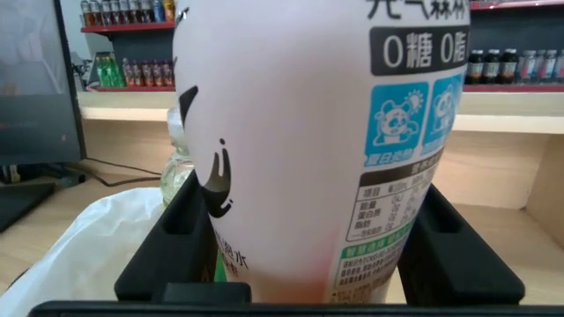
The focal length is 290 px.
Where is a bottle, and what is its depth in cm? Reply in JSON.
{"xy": [308, 150], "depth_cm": 5.7}
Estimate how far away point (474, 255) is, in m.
0.073
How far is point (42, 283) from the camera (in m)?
0.199
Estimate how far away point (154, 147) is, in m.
0.570
